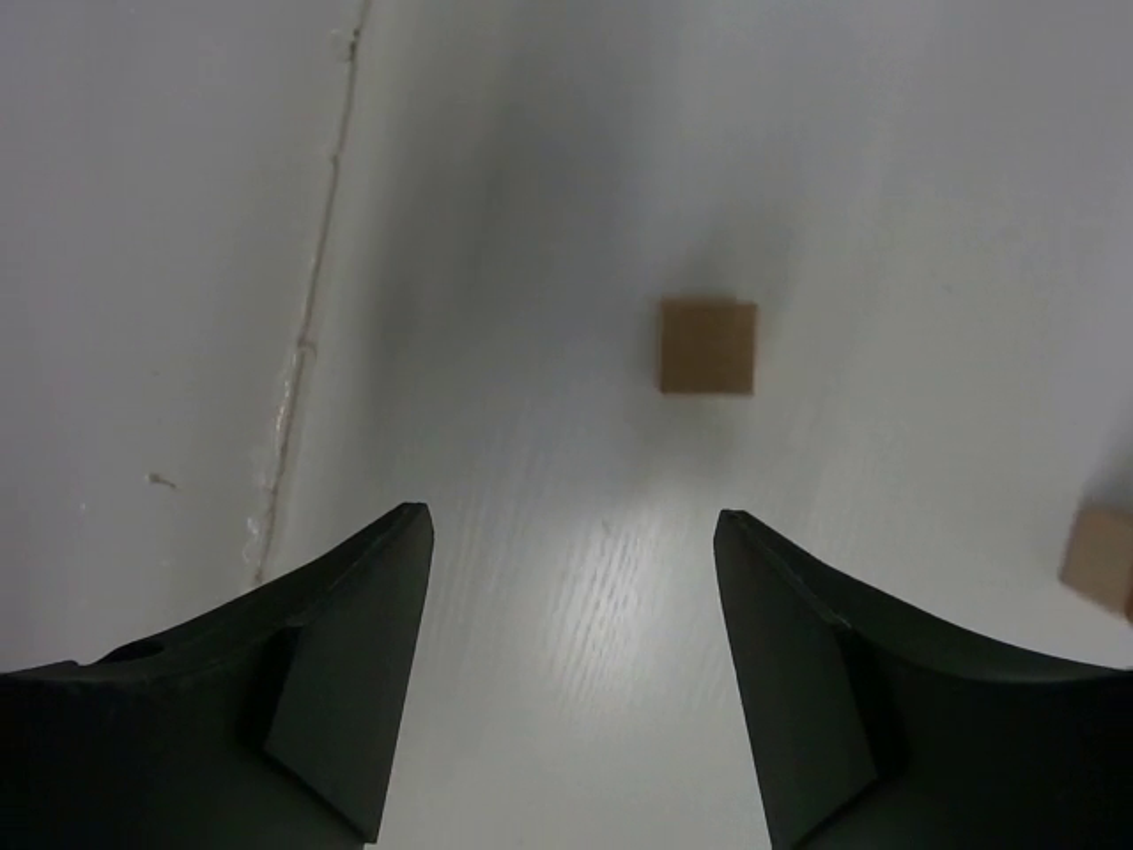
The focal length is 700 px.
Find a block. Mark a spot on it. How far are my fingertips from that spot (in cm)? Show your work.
Where the fingertips would meet: at (566, 535), depth ≈ 14.9 cm
Block: at (705, 332), depth ≈ 21.9 cm
Ahead = object depth − fingertip depth = 21.9 − 14.9 = 7.0 cm
Right of the fingertips ≈ 4.2 cm
Down from the fingertips ≈ -5.3 cm
Total distance = √(ahead² + right² + down²) = √(7.0² + 4.2² + (-5.3)²) = 9.7 cm
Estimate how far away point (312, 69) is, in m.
0.23
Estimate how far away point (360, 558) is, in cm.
11.4
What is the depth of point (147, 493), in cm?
25.7
